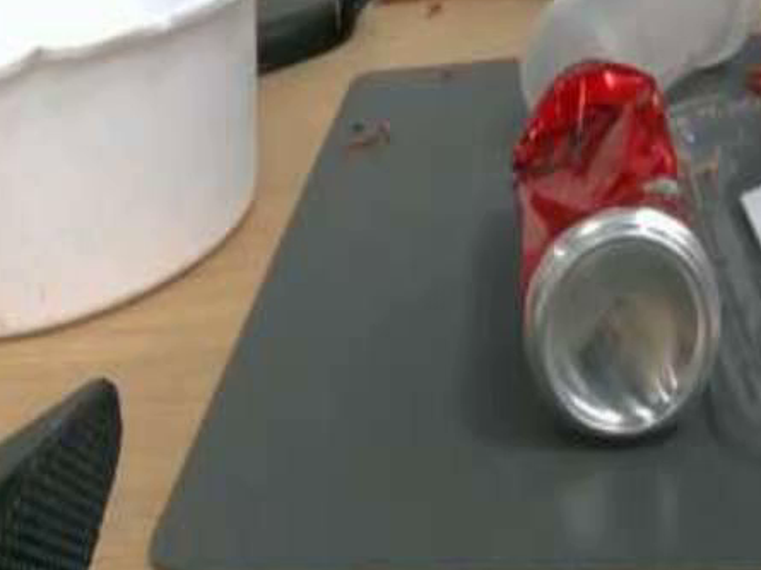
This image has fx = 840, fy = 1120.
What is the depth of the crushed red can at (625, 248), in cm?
23.5
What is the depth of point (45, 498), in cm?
9.4
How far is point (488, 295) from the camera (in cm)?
32.8
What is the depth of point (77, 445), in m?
0.10
